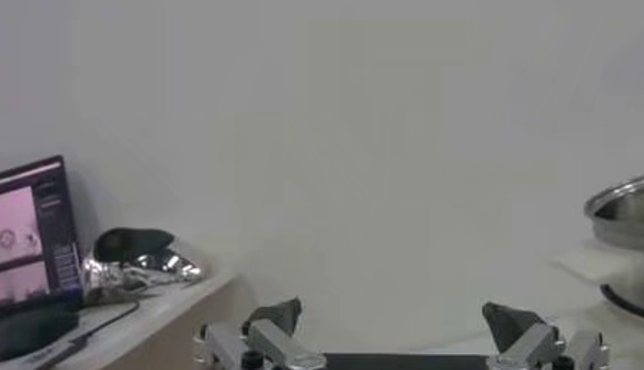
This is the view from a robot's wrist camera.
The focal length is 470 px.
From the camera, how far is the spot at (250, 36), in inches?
30.1 inches from the camera.

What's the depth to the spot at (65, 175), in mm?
Maybe 823 millimeters.

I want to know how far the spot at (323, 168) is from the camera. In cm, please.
Roughly 75.4 centimeters.

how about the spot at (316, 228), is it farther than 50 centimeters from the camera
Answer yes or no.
yes

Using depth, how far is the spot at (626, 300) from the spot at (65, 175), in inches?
Around 32.3 inches, point to point.

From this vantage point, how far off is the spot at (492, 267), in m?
Looks like 0.708 meters.

